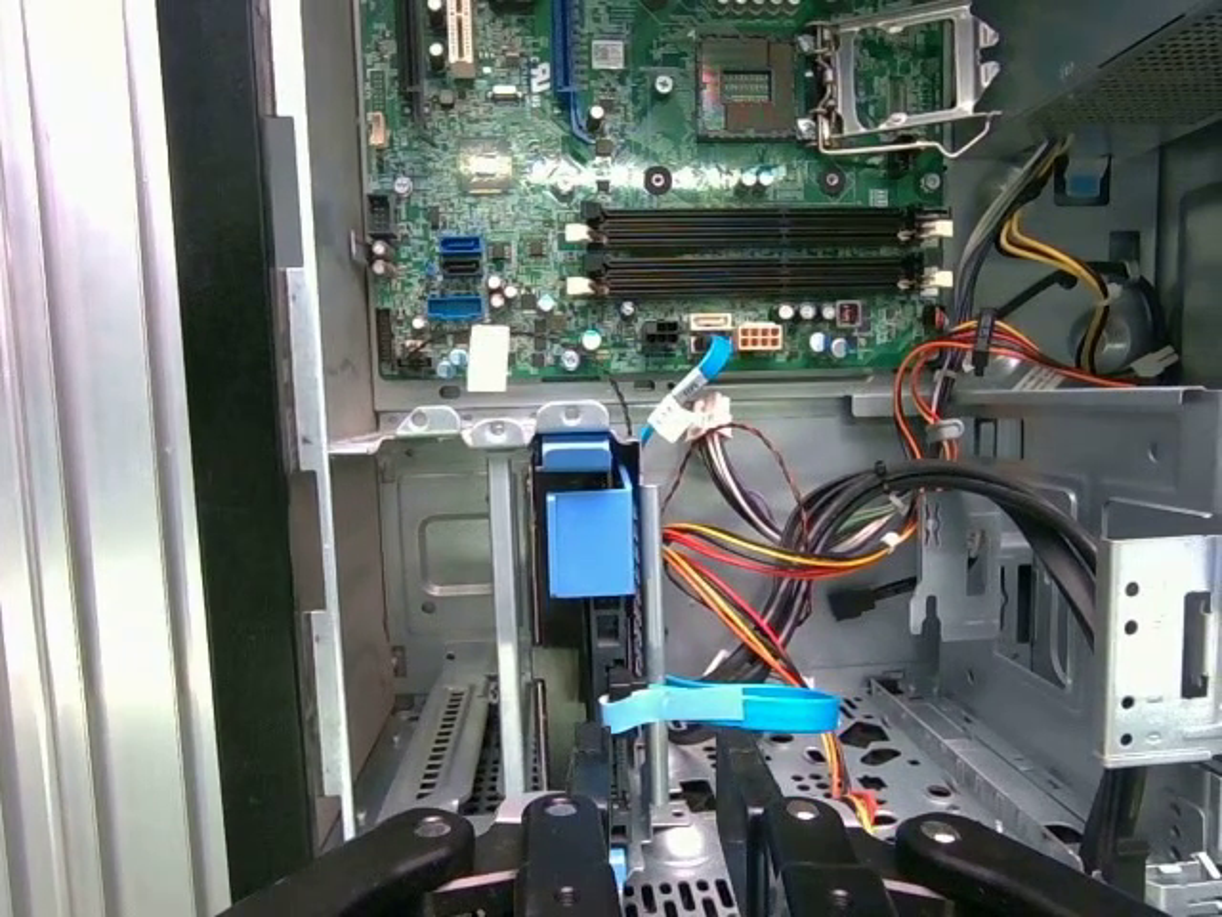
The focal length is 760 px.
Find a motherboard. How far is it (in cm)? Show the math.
Pixel: (596, 180)
Opposite edges: (368, 190), (942, 182)
Size in the image = √((942 - 368)² + (190 - 182)²) = 574 px
Actual size ≈ 24.1 cm
Depth = focal length · actual size / size in the image = 760 · 24.1 / 574 = 31.9 cm
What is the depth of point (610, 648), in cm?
19.0
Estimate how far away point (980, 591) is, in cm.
29.6
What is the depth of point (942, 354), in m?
0.322
